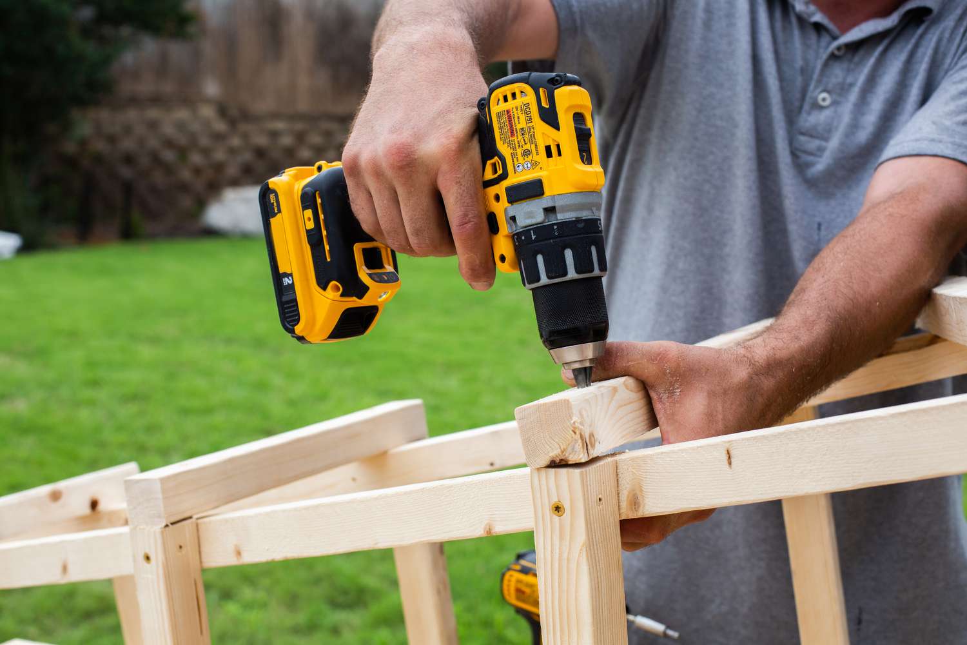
What's the distance to the yellow battery pack at x=322, y=257 from the camera position?
Answer:
around 34.8 inches
What's the distance to the yellow cordless drill at x=517, y=224 from the camera position?
Answer:
around 30.1 inches
What's the distance to the point at x=679, y=481 from the camera position?
Answer:
around 26.4 inches
What's the distance to the point at x=545, y=262 from the camera position?
Answer:
around 29.7 inches
What's the distance to the point at x=895, y=433 from the camera position?
Answer:
around 25.0 inches
